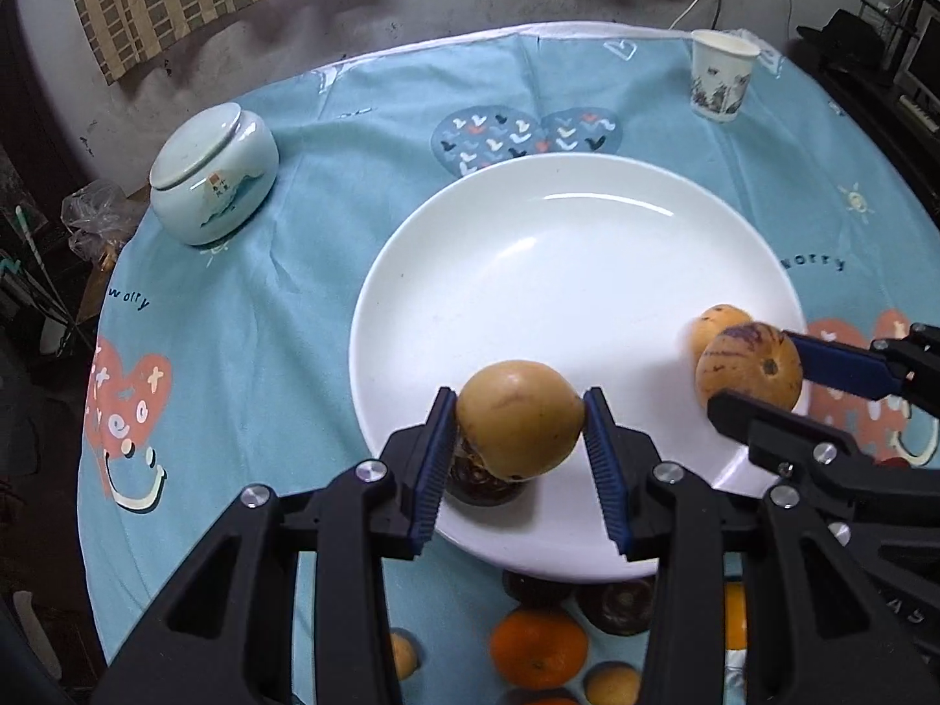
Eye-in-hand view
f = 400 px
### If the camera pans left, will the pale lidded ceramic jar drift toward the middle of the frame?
yes

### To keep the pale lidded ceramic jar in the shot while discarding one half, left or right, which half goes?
right

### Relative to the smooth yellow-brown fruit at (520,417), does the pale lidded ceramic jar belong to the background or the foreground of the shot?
the background

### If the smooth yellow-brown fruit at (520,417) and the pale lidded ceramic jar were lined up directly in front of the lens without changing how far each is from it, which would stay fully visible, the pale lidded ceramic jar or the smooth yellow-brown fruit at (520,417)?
the smooth yellow-brown fruit

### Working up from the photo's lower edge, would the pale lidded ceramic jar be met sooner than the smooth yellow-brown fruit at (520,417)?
no

